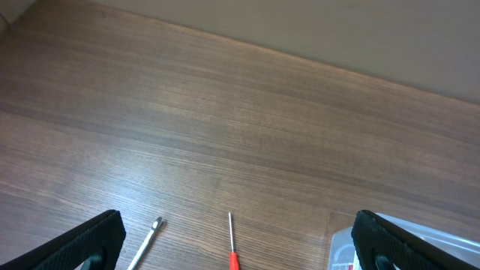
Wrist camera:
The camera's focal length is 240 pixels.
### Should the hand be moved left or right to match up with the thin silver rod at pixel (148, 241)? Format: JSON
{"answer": "left"}

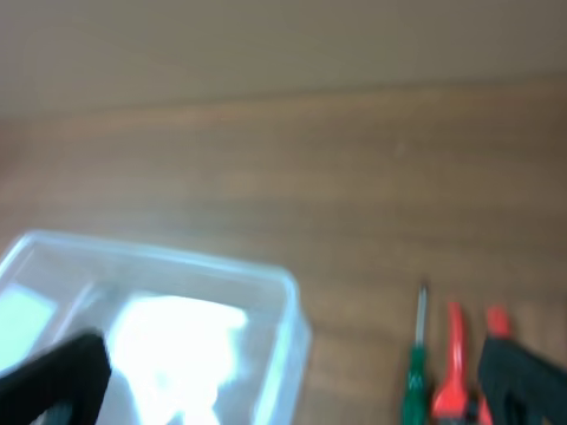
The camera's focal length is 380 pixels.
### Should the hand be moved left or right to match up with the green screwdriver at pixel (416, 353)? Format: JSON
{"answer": "right"}

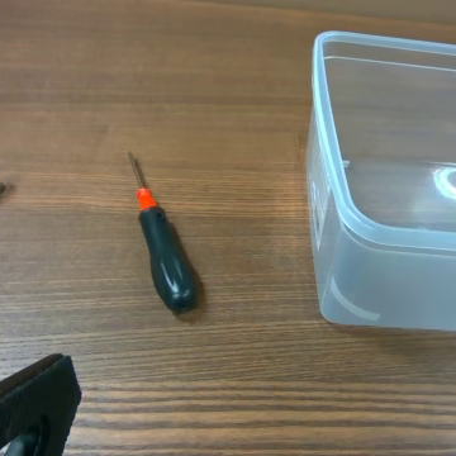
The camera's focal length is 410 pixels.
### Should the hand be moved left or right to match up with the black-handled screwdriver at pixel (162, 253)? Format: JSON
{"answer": "left"}

